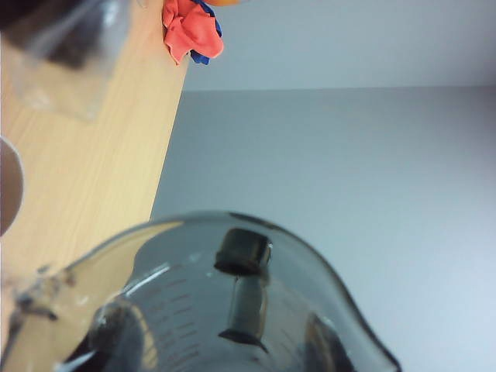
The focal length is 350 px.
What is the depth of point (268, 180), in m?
2.039
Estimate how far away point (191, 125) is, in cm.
242.0
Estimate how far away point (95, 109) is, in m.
0.515
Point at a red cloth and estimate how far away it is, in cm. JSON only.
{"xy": [190, 28], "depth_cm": 81.0}
